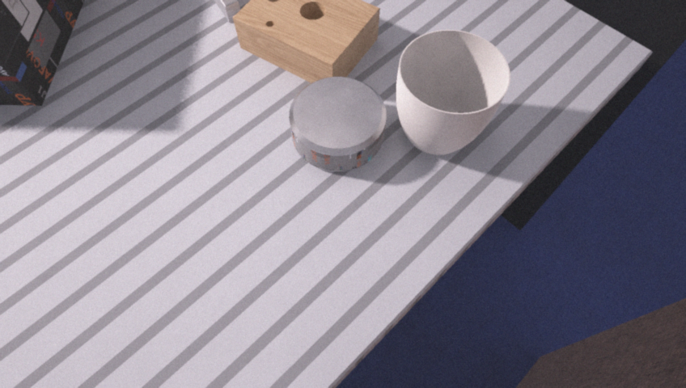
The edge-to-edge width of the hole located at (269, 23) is 8 millimetres.
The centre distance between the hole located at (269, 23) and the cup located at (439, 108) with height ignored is 183 millimetres.
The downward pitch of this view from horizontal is 62°.
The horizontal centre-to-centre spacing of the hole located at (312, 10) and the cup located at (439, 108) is 161 millimetres.
